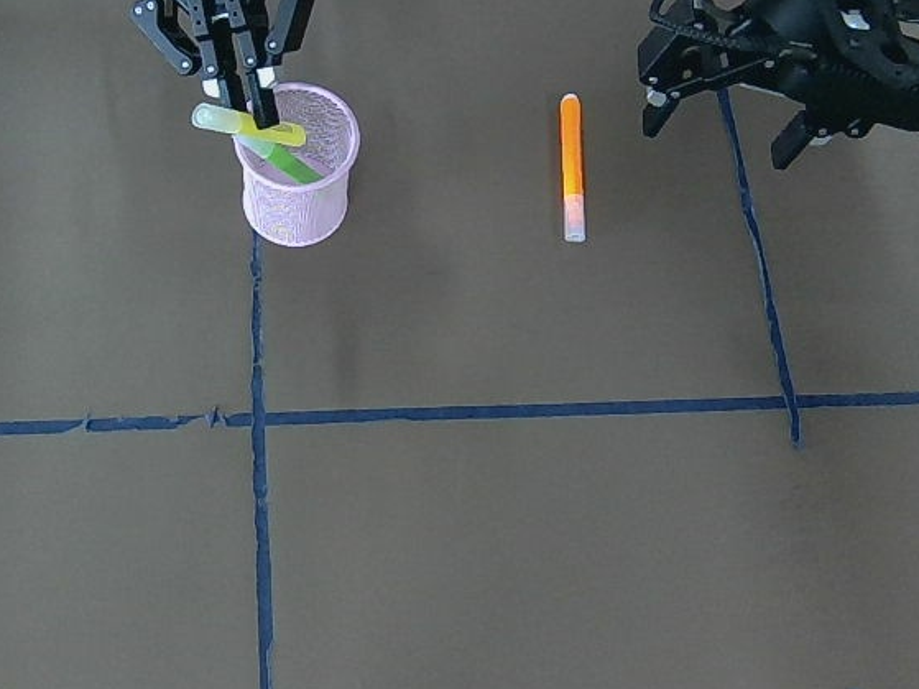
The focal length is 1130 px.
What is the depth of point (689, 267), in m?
0.90
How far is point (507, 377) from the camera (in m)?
0.85
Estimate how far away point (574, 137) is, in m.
0.93
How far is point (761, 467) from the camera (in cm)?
83.9
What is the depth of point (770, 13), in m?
0.63
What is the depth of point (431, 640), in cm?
77.5
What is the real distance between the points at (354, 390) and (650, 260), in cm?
26.3
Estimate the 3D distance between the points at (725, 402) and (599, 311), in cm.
11.5
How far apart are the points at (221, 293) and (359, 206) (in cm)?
13.2
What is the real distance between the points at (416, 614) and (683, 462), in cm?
22.8
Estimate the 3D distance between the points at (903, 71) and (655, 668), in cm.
43.2
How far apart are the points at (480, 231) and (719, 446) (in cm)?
24.4
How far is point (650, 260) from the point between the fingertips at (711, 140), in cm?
17.5
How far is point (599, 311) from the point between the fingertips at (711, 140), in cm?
18.5
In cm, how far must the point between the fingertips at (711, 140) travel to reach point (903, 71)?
18.9
